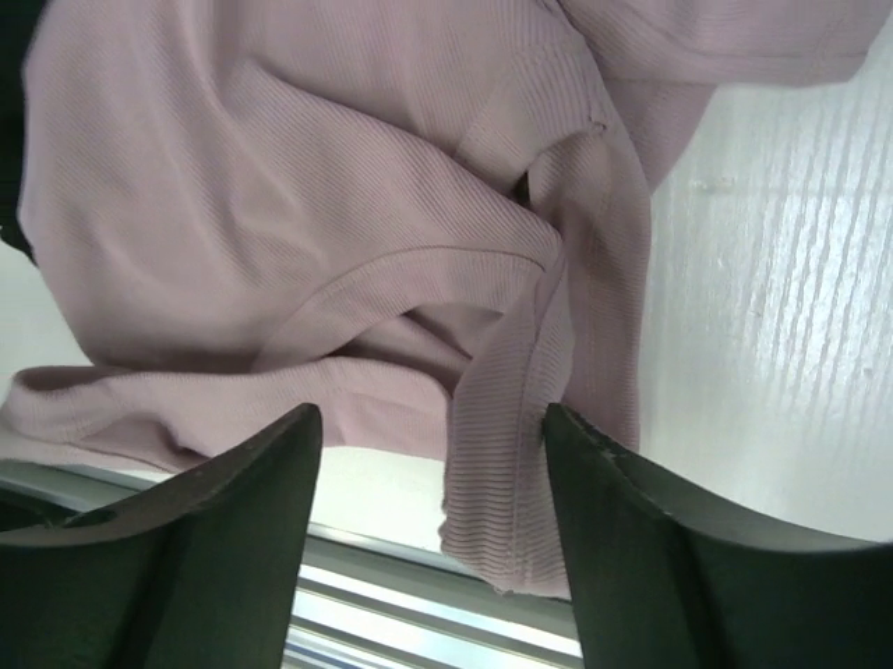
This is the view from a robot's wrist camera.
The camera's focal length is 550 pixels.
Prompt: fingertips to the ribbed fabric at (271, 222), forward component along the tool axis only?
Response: I'd say 8.7 cm.

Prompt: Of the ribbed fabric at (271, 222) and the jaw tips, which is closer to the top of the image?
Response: The ribbed fabric at (271, 222) is closer to the top edge than the jaw tips.

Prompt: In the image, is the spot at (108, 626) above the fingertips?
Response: No.

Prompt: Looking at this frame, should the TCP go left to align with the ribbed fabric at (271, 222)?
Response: yes

